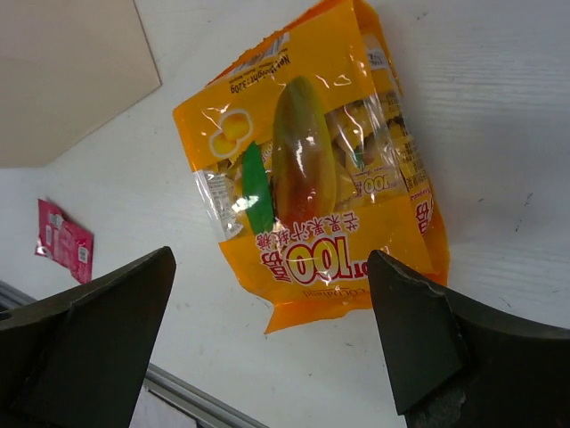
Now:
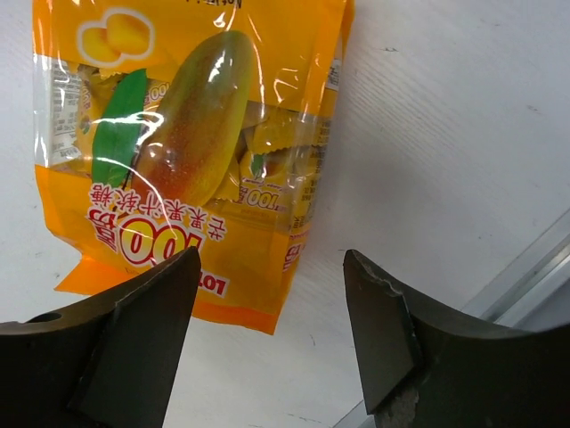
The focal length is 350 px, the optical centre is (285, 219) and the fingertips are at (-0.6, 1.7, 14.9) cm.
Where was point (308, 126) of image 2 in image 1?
[375, 105]
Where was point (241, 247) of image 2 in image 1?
[375, 225]
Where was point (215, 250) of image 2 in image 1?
[358, 238]
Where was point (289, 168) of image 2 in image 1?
[382, 148]
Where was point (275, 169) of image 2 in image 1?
[372, 155]
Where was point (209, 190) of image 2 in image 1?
[332, 196]
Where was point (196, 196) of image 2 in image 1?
[325, 207]
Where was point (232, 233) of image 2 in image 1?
[363, 218]
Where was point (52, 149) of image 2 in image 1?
[224, 230]
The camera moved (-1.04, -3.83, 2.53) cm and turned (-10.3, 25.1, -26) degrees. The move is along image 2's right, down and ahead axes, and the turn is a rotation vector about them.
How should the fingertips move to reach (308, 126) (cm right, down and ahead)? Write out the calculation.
Same point in image 1: (375, 105)
Lens distortion: small
Without the rotation = (375, 105) rotated by (10.3, -25.1, 26) degrees = (281, 58)
Parallax in y = 58 - 126 = -68 px
Pixels from centre = 58 - 219 = -161 px
Depth = (focal length * move down - pixels from centre * move ahead) / parallax = (350 * (-3.83) - (-161) * 2.53) / (-68) = (-1340.5 - (-407.33)) / (-68) = -933.17 / (-68) = 13.7 cm
Right of the camera = (x - centre x) * depth / focal length = (308 - 285) * 13.7 / 350 = 0.9 cm
Down from the camera = (y - centre y) * depth / focal length = (126 - 219) * 13.7 / 350 = -3.6 cm
Offset = (right, down, depth) - fingertips = (0.9, -3.6, 13.7) - (-0.6, 1.7, 14.9) = (1.5, -5.3, -1.2) cm
Is that point where the fingertips would close? no
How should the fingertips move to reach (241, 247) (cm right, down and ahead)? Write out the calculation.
Same point in image 1: (375, 225)
Lens distortion: small
Without the rotation = (375, 225) rotated by (10.3, -25.1, 26) degrees = (227, 167)
Parallax in y = 167 - 247 = -80 px
Pixels from centre = 167 - 219 = -52 px
Depth = (focal length * move down - pixels from centre * move ahead) / parallax = (350 * (-3.83) - (-52) * 2.53) / (-80) = (-1340.5 - (-131.56)) / (-80) = -1208.94 / (-80) = 15.1 cm
Right of the camera = (x - centre x) * depth / focal length = (241 - 285) * 15.1 / 350 = -1.9 cm
Down from the camera = (y - centre y) * depth / focal length = (247 - 219) * 15.1 / 350 = 1.2 cm
Offset = (right, down, depth) - fingertips = (-1.9, 1.2, 15.1) - (-0.6, 1.7, 14.9) = (-1.3, -0.5, 0.2) cm
Is that point where the fingertips would close? yes
